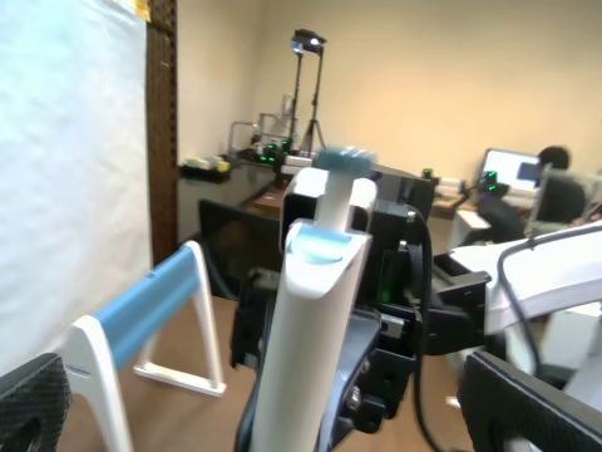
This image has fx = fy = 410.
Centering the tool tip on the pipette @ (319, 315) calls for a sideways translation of 1.7 cm right.
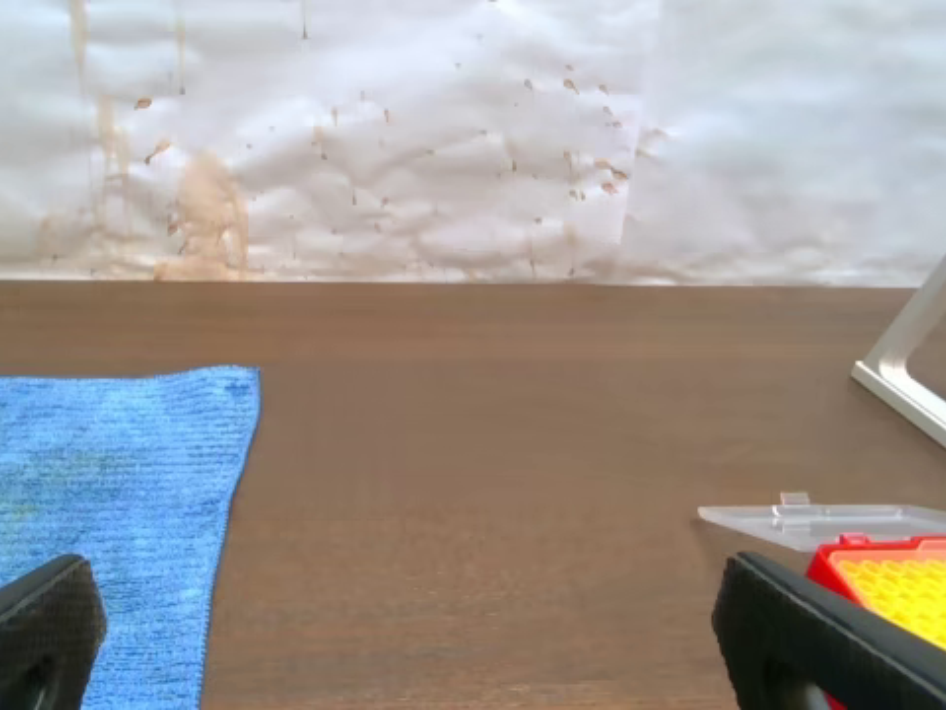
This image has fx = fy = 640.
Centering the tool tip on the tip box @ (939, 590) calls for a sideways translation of 20.9 cm right.
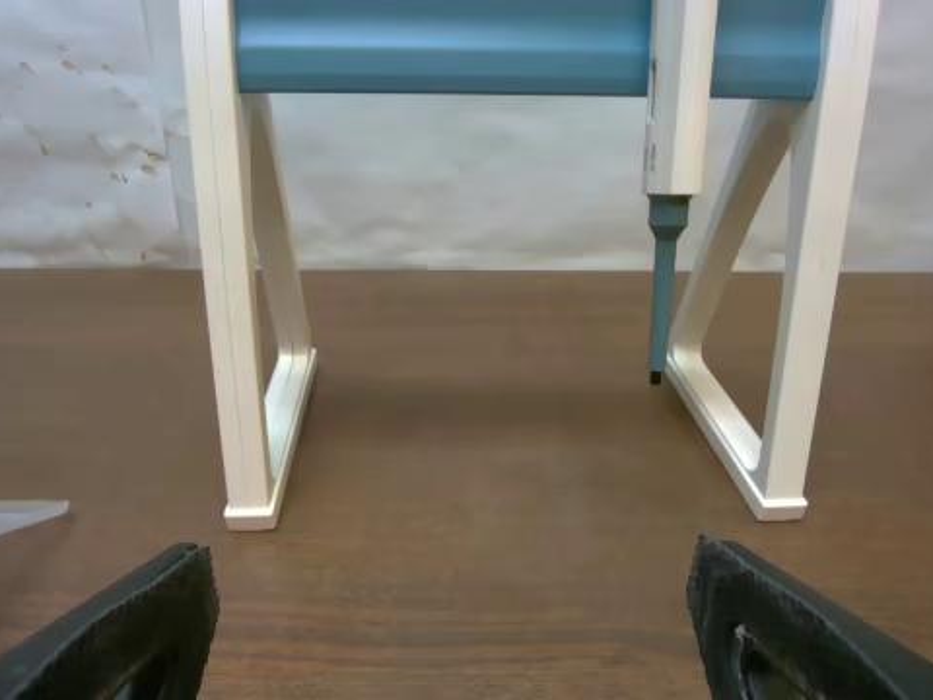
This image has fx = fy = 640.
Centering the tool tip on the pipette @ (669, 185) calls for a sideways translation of 8.3 cm right.
